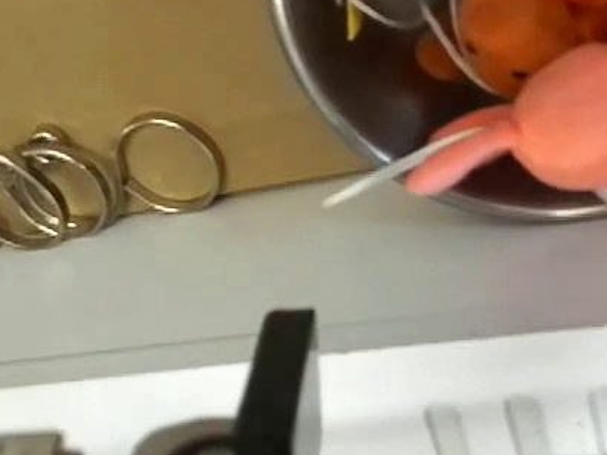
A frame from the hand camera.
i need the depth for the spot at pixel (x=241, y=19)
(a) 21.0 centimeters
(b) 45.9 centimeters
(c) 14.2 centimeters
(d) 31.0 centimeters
d
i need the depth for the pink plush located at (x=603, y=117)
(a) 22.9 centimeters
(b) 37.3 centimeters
a
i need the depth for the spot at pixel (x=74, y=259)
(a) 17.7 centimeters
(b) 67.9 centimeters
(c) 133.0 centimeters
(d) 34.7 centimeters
d
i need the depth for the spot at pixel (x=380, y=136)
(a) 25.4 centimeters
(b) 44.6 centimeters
a
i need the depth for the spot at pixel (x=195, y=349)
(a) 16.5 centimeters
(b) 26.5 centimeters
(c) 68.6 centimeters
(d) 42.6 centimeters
b
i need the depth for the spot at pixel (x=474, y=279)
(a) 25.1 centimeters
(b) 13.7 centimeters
a
